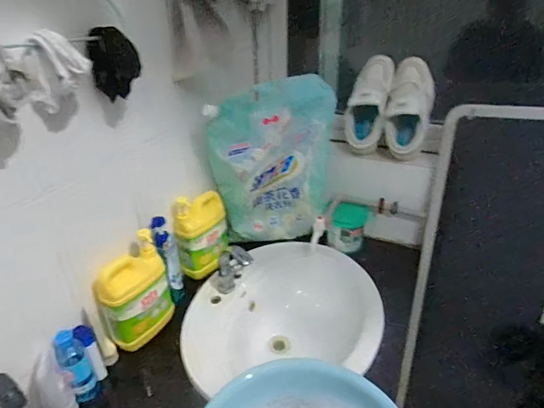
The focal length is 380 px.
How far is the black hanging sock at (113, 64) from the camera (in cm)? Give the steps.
Edges: (105, 26), (124, 99)
Physical span parallel to the image plane ≈ 13.4 cm
Span in pixels = sqrt((124 - 105)^2 + (99 - 26)^2) = 75 px
Depth = focal length * physical span / span in pixels = 380 * 13.4 / 75 = 67.9 cm
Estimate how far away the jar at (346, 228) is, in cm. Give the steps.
Edges: (353, 203), (341, 251)
Physical span parallel to the image plane ≈ 14.9 cm
Span in pixels = sqrt((353 - 341)^2 + (251 - 203)^2) = 49 px
Depth = focal length * physical span / span in pixels = 380 * 14.9 / 49 = 115.6 cm
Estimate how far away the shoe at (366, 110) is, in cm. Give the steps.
Edges: (378, 54), (357, 154)
Physical span parallel to the image plane ≈ 28.0 cm
Span in pixels = sqrt((378 - 357)^2 + (154 - 54)^2) = 102 px
Depth = focal length * physical span / span in pixels = 380 * 28.0 / 102 = 104.3 cm
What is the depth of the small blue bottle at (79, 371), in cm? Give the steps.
Edges: (61, 330), (92, 400)
Physical span parallel to the image plane ≈ 14.5 cm
Span in pixels = sqrt((92 - 61)^2 + (400 - 330)^2) = 77 px
Depth = focal length * physical span / span in pixels = 380 * 14.5 / 77 = 71.6 cm
